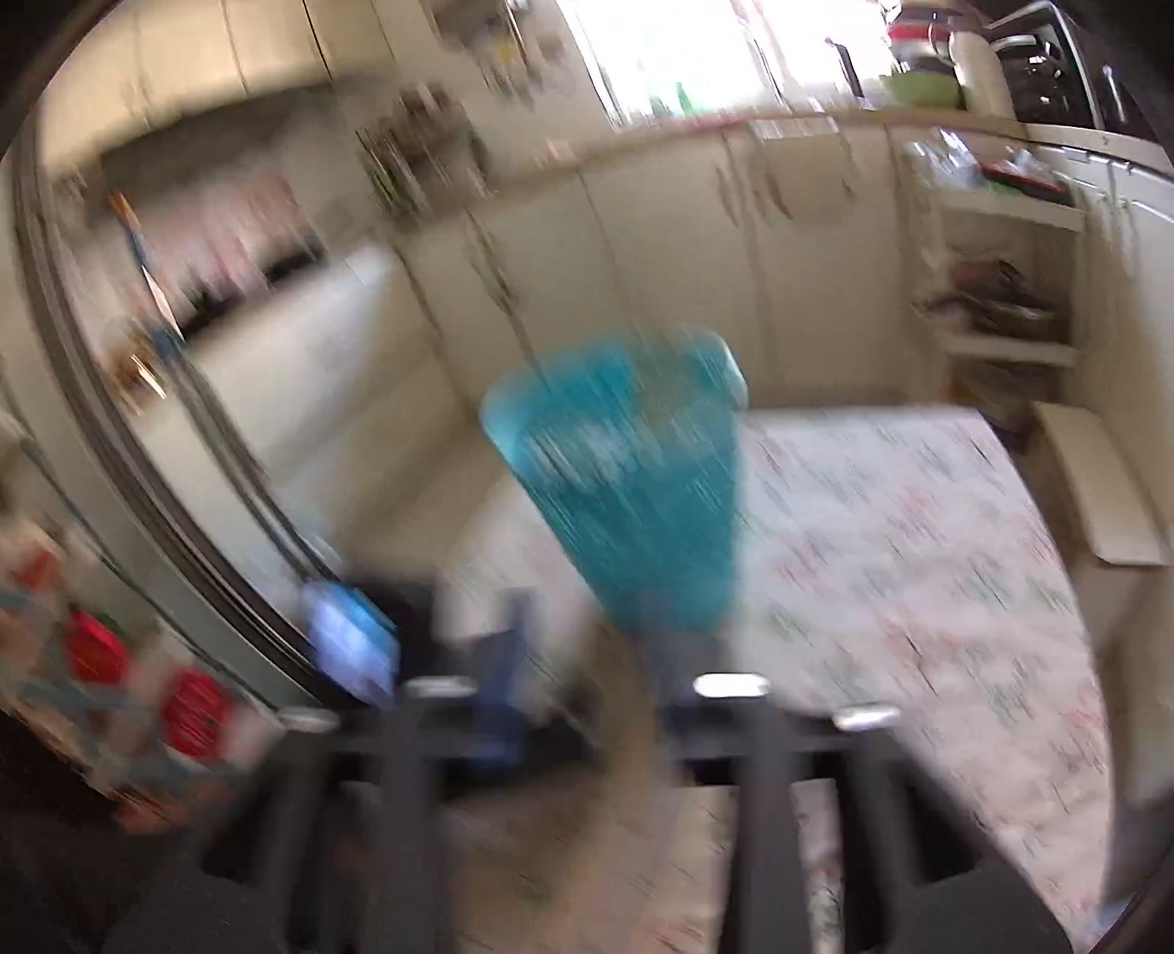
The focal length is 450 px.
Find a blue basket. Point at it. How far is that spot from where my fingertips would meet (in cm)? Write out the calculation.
Where the fingertips would meet: at (590, 616), depth: about 12.9 cm
Blue basket: at (633, 478), depth: about 19.7 cm
Ahead = object depth - fingertip depth = 19.7 - 12.9 = 6.8 cm
Right of the fingertips: about 1.9 cm
Down from the fingertips: about -4.2 cm
Total distance = sqrt(ahead^2 + right^2 + down^2) = sqrt(6.8^2 + 1.9^2 + (-4.2)^2) = 8.2 cm
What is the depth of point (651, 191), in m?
0.900
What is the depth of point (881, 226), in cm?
70.5
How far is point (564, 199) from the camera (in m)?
0.993
